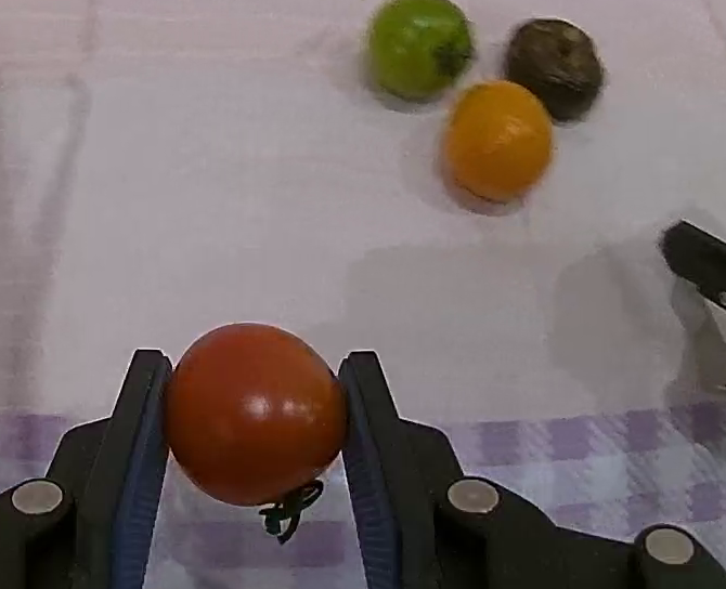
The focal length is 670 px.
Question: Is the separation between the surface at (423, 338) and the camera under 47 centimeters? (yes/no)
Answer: Yes.

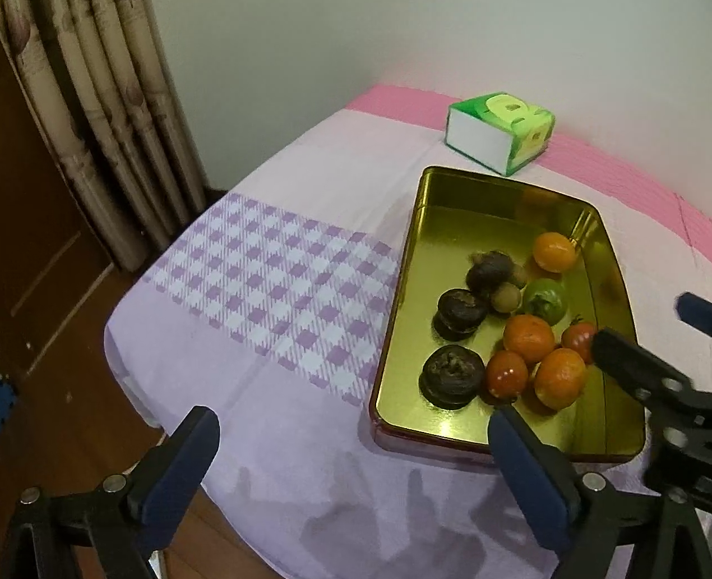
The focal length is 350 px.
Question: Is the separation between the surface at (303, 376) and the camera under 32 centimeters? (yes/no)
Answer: Yes.

